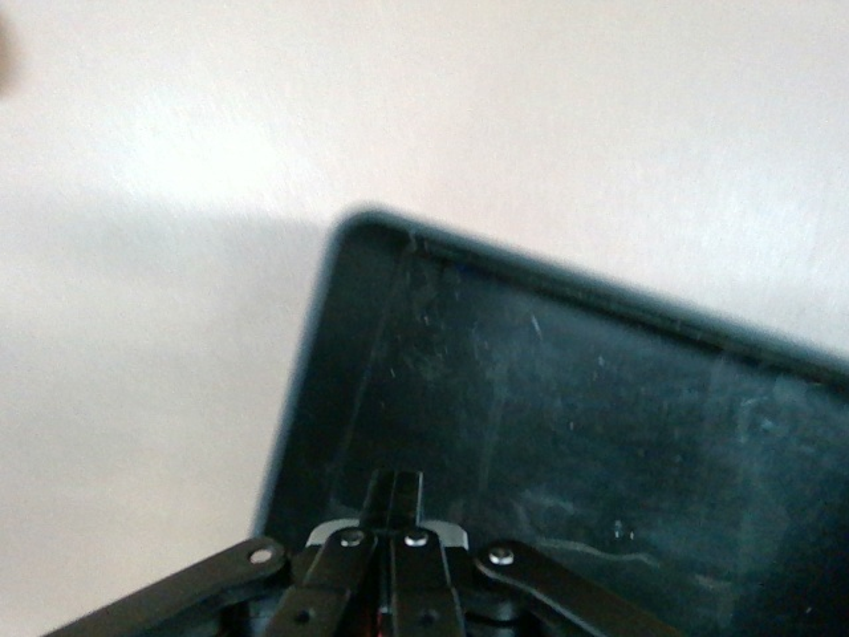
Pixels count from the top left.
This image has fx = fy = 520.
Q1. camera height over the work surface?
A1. The camera is at 25.9 centimetres.

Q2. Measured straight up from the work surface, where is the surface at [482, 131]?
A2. Its height is 0.0 centimetres.

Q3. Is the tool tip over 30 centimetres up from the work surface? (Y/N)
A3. N

